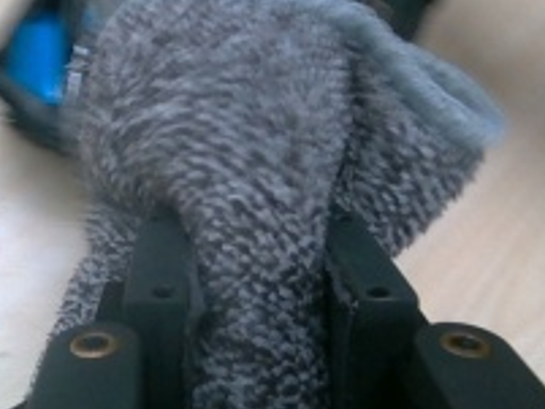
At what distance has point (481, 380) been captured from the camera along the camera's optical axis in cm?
6.4

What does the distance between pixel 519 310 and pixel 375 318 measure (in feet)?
0.56

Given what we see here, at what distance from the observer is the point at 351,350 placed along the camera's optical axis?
7.1cm

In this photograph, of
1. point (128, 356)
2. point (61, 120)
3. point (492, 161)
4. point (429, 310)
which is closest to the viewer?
point (128, 356)

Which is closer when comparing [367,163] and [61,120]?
[367,163]

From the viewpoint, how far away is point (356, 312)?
70mm

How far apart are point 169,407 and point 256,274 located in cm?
2.0

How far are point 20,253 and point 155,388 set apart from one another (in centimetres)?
11.6

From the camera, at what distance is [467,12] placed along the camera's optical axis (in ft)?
0.88

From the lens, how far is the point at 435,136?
9.4cm

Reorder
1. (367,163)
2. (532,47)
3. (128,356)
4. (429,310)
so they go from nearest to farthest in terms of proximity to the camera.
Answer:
(128,356) < (367,163) < (429,310) < (532,47)

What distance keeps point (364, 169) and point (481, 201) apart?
15.4 centimetres

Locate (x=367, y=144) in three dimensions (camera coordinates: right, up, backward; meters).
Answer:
(0.014, 0.009, -0.093)

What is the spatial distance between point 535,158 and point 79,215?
0.592 feet

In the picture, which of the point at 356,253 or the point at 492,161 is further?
the point at 492,161

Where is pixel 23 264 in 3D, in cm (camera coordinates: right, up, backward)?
(-7.4, -1.8, -16.6)

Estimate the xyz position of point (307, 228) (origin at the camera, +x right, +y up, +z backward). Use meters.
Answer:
(0.004, -0.003, -0.079)

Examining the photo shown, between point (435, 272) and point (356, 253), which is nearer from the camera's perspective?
point (356, 253)

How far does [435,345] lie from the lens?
0.07 metres

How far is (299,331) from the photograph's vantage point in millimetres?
76

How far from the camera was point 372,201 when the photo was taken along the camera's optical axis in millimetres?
93

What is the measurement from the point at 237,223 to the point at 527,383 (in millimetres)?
37

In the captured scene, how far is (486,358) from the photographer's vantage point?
0.07 metres
